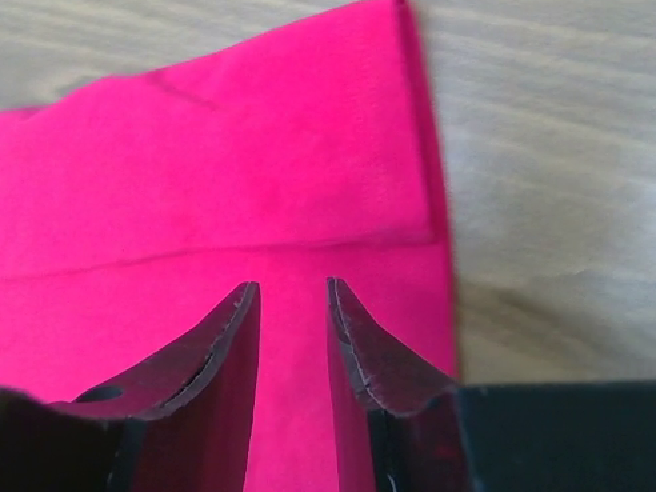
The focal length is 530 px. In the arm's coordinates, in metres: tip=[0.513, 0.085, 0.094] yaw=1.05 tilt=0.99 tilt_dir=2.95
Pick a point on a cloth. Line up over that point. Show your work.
Cloth: at (62, 236)
Spot straight below the gripper: (366, 275)
Offset right in the image ≈ -0.170 m
Offset up in the image ≈ 0.018 m
Image right, in the arm's axes = (cos(yaw), sin(yaw)) = (cos(1.05), sin(1.05)) = (0.498, 0.867)
Image up, in the arm's axes = (-sin(yaw), cos(yaw)) = (-0.867, 0.498)
Move = offset right * image right + offset up * image up = -0.170 * (0.498, 0.867) + 0.018 * (-0.867, 0.498) = (-0.100, -0.138) m
New position = tip + move = (0.513, 0.085) + (-0.100, -0.138) = (0.413, -0.053) m
Distance to move = sqrt((-0.100)^2 + (-0.138)^2) = 0.170 m
Lined up already (within 0.02 m)? 0.170 >= 0.02, so no
